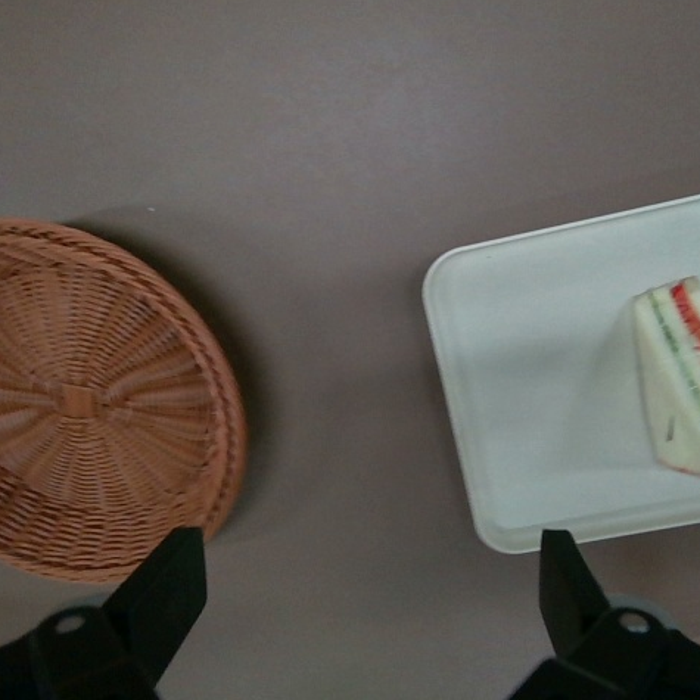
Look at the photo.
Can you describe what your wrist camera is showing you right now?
A round brown basket is partly in view on the left, and a white tray with a sandwich-like wedge on it is partly in view on the right. They rest on a plain greyish-brown surface, and two black gripper fingers reach in from the bottom corners.
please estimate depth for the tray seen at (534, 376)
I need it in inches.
17.8 in.
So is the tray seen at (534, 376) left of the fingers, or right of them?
Right.
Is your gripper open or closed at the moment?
The gripper is open, with its two fingers spread well apart.
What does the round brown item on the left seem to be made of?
It seems to be made of woven wicker or a similar material.
